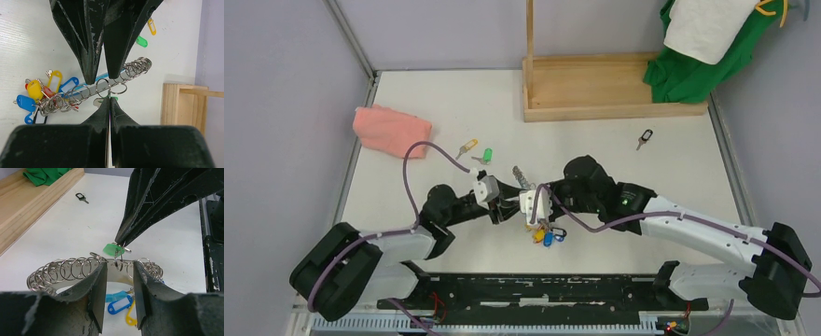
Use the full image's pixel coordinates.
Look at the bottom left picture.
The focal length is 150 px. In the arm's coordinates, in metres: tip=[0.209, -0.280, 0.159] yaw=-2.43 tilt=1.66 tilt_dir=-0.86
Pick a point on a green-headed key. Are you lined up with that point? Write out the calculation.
Green-headed key: at (110, 248)
Where the gripper would land if lowered straight down: (125, 315)
Offset right in the image ≈ -0.010 m
Offset up in the image ≈ 0.018 m
Image right, in the arm's axes = (cos(yaw), sin(yaw)) = (cos(-2.43), sin(-2.43)) = (-0.757, -0.653)
Image up, in the arm's axes = (-sin(yaw), cos(yaw)) = (0.653, -0.757)
Move = offset right × image right + offset up × image up = -0.010 × (-0.757, -0.653) + 0.018 × (0.653, -0.757) = (0.019, -0.007) m
New position = tip + move = (0.209, -0.280) + (0.019, -0.007) = (0.228, -0.287) m
Distance to move = √(0.019² + (-0.007)²) = 0.02025 m
Lined up (within 0.02 m)? 0.02025 ≥ 0.02, so no
